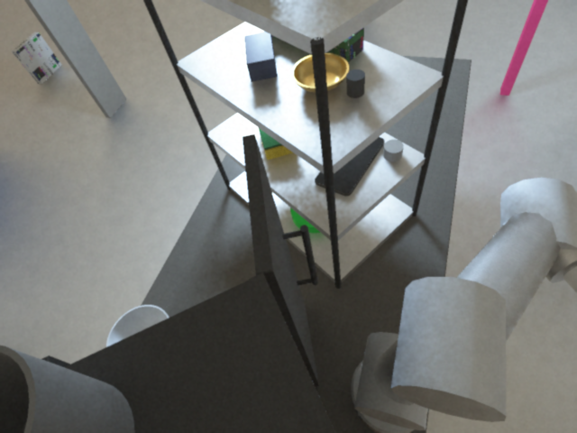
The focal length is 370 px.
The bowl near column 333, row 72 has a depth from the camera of 0.580 metres.
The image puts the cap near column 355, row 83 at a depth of 0.524 metres.
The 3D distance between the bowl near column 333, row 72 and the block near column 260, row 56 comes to 0.119 metres.
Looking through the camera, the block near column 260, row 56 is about 0.585 metres away.
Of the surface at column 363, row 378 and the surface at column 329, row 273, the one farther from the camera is the surface at column 329, row 273.
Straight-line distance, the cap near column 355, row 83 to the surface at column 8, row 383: 0.495 metres.
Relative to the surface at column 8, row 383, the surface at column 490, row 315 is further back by 0.117 metres.
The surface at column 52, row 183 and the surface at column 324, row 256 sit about 1.818 metres from each other.
